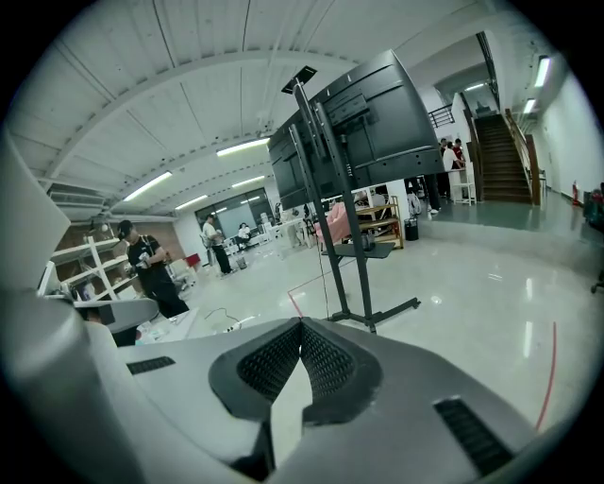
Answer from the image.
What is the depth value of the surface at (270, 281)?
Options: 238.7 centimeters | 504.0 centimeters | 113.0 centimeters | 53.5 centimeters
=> 238.7 centimeters
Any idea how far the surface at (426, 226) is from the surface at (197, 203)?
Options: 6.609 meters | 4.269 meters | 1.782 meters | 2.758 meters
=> 6.609 meters
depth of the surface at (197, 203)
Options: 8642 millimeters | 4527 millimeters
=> 4527 millimeters
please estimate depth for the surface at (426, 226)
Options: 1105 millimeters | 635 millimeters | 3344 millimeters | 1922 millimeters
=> 1922 millimeters
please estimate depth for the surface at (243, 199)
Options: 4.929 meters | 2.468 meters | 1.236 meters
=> 4.929 meters
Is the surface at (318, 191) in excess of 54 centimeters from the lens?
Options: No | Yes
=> Yes
